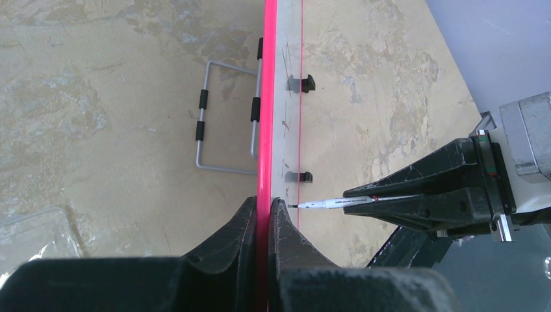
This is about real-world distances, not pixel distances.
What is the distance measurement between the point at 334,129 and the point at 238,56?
19.9 cm

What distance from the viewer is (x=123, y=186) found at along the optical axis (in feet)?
1.083

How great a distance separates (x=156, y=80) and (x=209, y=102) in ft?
0.235

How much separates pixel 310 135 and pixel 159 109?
232 millimetres

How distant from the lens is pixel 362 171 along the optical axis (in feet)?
1.663

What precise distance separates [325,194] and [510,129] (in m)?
0.326

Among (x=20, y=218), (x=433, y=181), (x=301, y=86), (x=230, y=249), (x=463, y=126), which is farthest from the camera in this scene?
(x=463, y=126)

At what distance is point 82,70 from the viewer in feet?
1.060

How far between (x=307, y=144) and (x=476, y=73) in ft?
1.754

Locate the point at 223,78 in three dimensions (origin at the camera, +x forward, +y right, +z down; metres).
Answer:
(0.402, -0.082, -0.115)

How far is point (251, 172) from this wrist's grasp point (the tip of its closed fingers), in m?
0.259

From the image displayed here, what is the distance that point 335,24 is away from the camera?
516mm

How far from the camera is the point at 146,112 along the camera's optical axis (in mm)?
351

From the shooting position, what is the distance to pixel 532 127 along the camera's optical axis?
0.142 meters

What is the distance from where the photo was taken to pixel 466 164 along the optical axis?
191 mm

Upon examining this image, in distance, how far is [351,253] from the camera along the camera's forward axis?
1.560ft

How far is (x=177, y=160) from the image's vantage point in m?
0.361

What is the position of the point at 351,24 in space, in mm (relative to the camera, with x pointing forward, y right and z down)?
(535, 139, -258)

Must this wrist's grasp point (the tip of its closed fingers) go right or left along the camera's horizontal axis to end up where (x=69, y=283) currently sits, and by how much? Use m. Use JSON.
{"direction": "left", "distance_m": 0.016}

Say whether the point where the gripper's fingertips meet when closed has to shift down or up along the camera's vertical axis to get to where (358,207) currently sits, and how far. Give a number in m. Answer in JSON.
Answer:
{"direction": "down", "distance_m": 0.022}

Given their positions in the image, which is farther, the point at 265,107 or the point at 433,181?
the point at 433,181

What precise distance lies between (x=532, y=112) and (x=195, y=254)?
6.90 inches

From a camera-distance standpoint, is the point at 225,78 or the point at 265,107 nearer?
the point at 265,107

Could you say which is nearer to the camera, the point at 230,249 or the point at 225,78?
the point at 230,249

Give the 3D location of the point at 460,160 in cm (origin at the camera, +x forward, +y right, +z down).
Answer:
(19.4, 12.6, 0.2)

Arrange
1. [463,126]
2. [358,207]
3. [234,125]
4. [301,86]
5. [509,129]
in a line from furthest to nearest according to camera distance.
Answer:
[463,126] > [301,86] > [234,125] > [358,207] > [509,129]

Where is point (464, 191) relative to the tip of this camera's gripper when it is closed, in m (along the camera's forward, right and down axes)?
(0.038, 0.133, -0.002)
